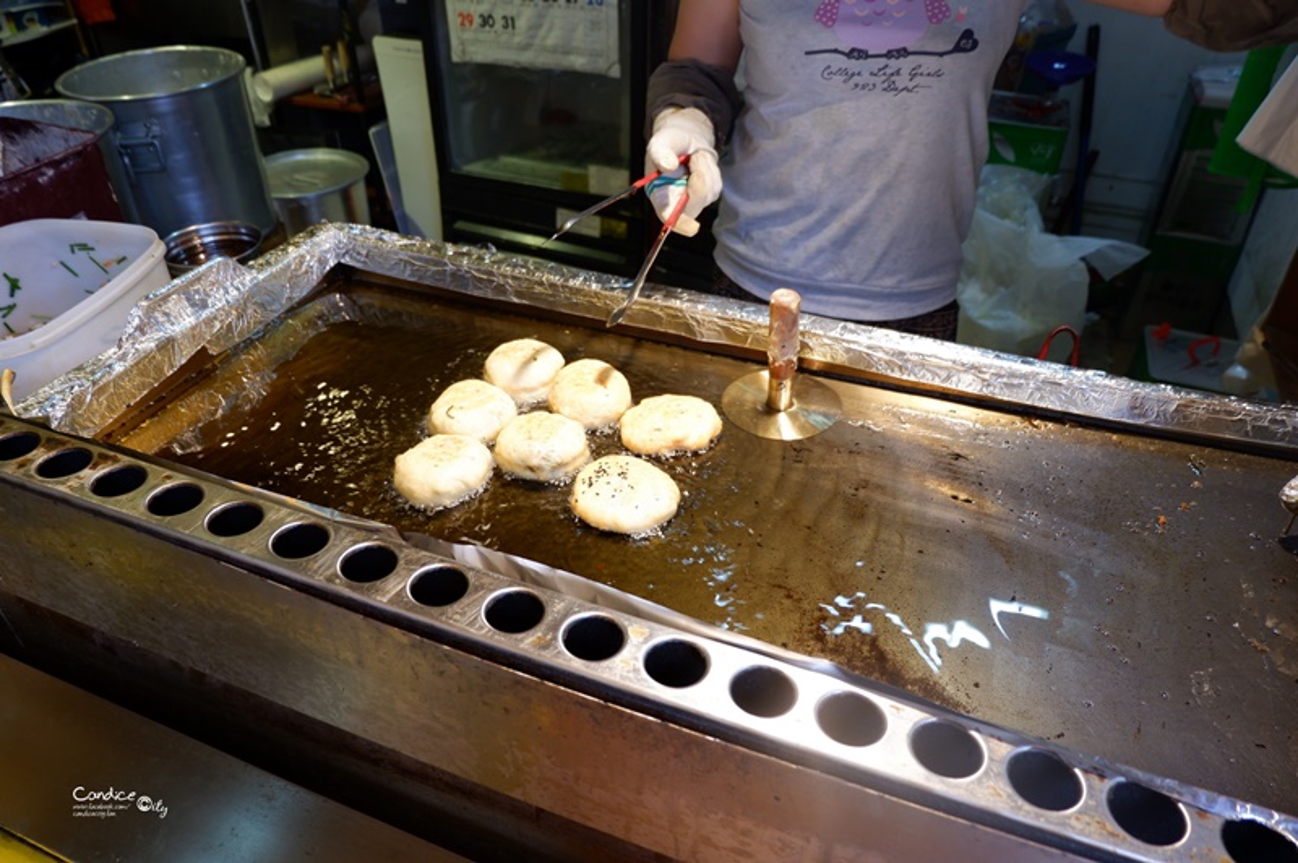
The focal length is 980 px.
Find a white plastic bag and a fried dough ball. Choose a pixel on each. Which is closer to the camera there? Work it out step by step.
White plastic bag: at (1026, 268), depth ≈ 184.3 cm
Fried dough ball: at (623, 495), depth ≈ 99.1 cm
Compare the depths: 99.1 < 184.3
Closer to the camera: fried dough ball
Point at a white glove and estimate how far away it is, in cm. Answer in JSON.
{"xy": [667, 161], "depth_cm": 113.3}
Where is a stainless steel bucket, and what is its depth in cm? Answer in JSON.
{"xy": [180, 133], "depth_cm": 150.2}
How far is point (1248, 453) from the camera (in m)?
1.049
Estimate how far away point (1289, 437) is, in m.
1.043
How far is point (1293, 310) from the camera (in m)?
1.374
